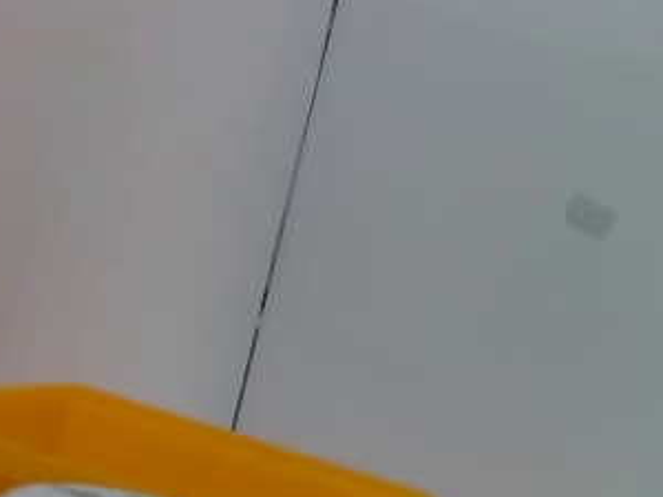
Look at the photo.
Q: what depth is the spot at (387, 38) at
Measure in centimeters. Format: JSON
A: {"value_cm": 88.9}
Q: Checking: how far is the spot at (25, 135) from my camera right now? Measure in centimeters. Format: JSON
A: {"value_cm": 62.8}
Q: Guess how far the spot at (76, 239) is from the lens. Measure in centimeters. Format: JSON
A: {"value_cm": 68.4}
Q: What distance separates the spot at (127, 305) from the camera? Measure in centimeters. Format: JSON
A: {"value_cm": 74.4}
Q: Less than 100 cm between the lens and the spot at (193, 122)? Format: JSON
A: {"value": true}
